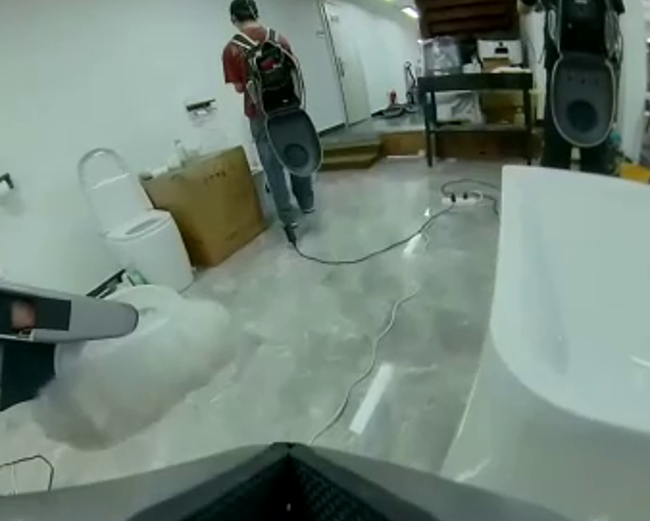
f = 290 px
[INFO] estimated depth of the surface at (x=381, y=43) (m): 5.34
[INFO] measured depth of the surface at (x=158, y=343) (m): 0.18
[INFO] Euclidean distance the surface at (x=497, y=177) to the surface at (x=231, y=195) (m): 2.13
[INFO] measured depth of the surface at (x=37, y=302) (m): 0.12
